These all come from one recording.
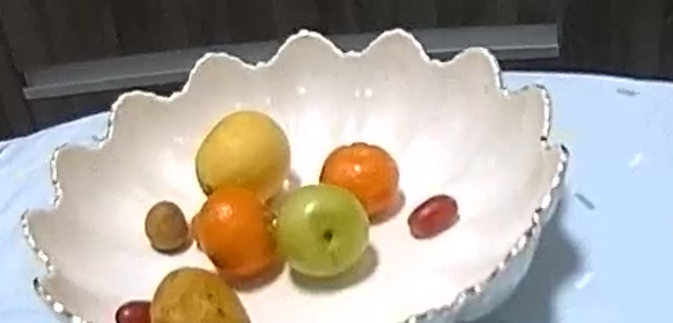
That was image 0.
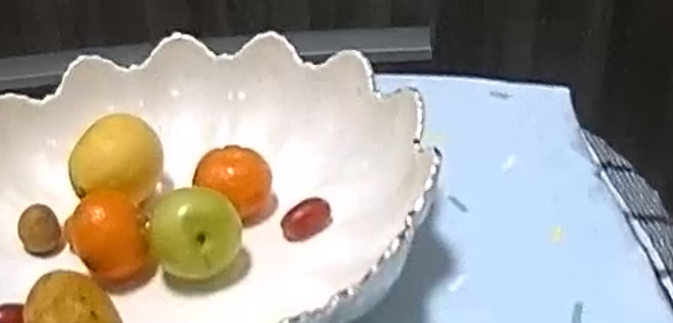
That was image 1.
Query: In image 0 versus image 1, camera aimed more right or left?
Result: left
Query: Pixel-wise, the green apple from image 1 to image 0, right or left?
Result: right
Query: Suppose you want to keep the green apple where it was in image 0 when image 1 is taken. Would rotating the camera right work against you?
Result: yes
